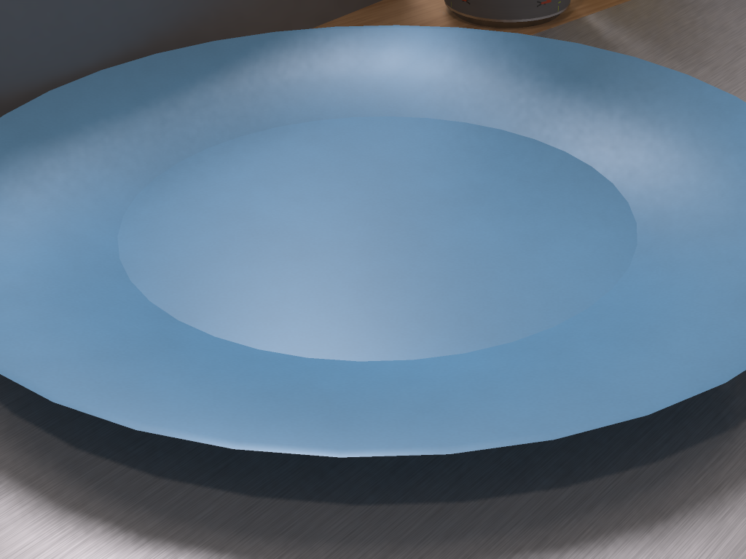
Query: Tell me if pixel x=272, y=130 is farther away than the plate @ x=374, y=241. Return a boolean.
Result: True
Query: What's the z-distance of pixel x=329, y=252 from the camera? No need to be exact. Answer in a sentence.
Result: From where the picture was taken, pixel x=329, y=252 is about 40 centimetres away.
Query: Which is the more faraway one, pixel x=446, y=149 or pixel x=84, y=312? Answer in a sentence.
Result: Of pixel x=446, y=149 and pixel x=84, y=312, the one with the larger depth is pixel x=446, y=149.
